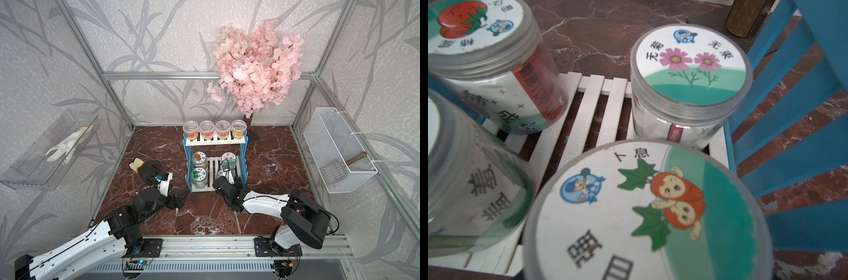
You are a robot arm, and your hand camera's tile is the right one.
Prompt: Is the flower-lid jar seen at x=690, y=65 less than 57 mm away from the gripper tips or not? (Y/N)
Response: N

